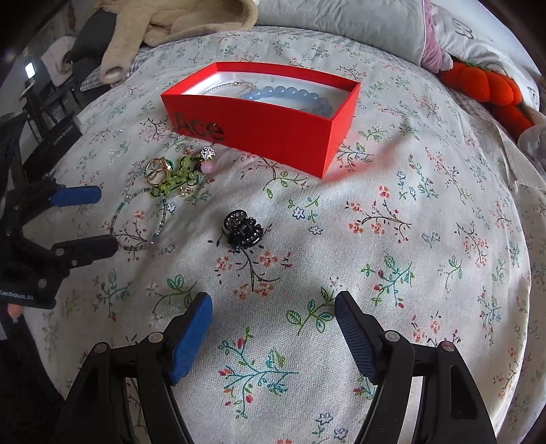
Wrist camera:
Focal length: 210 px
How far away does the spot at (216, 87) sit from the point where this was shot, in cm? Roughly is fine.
19
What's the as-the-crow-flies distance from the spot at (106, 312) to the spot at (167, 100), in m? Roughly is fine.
0.20
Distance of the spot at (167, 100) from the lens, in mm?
158
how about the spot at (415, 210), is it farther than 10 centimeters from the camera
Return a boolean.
True
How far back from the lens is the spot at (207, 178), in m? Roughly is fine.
0.17
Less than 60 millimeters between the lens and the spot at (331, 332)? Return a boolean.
False
